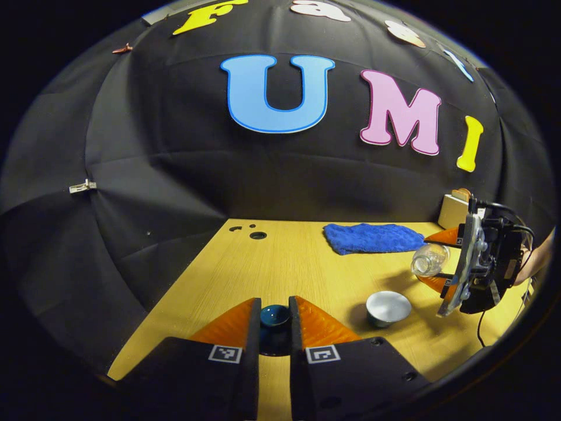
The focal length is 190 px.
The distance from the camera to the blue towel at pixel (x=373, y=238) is 52.1 cm.
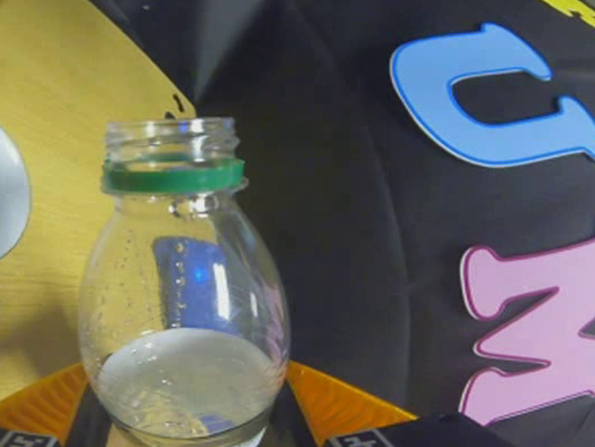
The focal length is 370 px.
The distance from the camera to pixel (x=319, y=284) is 49.4 cm.
